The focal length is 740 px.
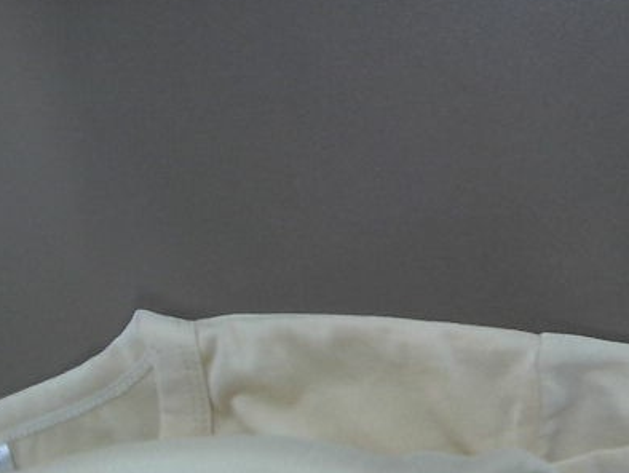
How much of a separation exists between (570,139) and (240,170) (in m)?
0.11

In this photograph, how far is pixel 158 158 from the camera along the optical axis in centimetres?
26.5

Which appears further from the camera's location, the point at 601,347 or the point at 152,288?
the point at 152,288

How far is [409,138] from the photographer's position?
0.24m

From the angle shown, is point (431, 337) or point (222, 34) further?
point (222, 34)

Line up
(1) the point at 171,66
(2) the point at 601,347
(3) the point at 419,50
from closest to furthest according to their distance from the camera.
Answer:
(2) the point at 601,347 < (3) the point at 419,50 < (1) the point at 171,66

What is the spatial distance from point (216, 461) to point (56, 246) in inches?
4.18

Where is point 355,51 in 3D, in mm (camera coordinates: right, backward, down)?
(14, -244, -62)

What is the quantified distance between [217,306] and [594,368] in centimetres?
12.5

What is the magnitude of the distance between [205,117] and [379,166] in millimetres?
65

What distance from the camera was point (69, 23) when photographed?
274 mm

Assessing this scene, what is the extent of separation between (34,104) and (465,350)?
0.588 feet

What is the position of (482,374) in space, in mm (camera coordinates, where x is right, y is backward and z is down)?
(52, -229, 43)

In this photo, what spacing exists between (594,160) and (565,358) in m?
0.06

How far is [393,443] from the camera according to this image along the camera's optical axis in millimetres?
239

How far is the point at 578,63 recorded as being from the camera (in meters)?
0.22

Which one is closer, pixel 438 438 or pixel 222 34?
pixel 438 438

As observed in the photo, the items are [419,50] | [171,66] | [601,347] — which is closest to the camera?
[601,347]

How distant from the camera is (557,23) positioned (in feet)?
0.74

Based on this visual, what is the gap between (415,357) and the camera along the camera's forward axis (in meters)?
0.23

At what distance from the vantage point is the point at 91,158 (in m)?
0.27

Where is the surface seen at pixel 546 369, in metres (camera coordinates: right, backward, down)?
(0.071, -0.222, 0.041)

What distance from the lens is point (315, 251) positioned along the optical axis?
0.25 m
